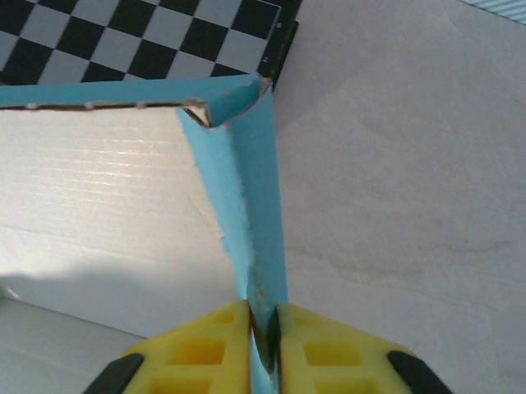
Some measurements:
In the wrist cam, what up/down offset separates the end effector's pointing axis from the checkerboard seen at (55, 41)? -> up: 7.2 cm
What's the sideways correction so the jaws line up with the checkerboard seen at (55, 41)? -> left: 20.7 cm
